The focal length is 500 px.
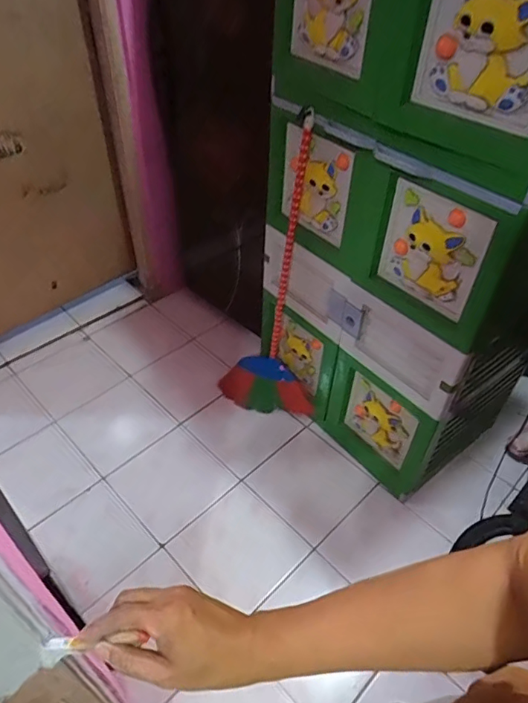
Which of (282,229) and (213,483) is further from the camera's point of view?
(213,483)

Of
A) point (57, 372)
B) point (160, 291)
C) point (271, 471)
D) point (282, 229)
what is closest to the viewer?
point (282, 229)

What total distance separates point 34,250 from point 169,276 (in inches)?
19.95

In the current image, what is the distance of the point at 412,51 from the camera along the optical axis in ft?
2.745

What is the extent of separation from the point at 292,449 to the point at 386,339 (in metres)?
0.526

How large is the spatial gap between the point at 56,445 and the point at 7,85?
1077mm

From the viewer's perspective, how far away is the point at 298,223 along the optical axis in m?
1.299

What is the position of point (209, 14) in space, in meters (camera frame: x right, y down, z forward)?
(-0.146, -0.903, 1.349)

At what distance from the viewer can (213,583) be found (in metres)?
1.291

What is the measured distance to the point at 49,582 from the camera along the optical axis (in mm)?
765

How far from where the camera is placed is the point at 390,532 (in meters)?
1.437

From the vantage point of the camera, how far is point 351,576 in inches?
53.32

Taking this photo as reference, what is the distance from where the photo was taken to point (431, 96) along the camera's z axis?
86.9cm

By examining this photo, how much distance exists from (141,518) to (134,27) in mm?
1451

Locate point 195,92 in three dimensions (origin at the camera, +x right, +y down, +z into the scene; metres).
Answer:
(-0.211, -0.794, 1.542)

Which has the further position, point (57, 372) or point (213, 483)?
point (57, 372)

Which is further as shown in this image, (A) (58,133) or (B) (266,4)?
(A) (58,133)

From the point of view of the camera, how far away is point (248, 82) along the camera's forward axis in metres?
1.388

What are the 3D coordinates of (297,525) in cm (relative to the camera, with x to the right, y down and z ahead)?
(9.5, 50.1, 144.7)

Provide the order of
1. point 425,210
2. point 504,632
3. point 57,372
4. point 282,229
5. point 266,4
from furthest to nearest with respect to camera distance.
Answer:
point 57,372 > point 282,229 > point 266,4 > point 425,210 > point 504,632

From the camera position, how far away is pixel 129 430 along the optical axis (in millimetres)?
1670

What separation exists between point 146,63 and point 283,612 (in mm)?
1629

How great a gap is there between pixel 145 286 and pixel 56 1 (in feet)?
3.223
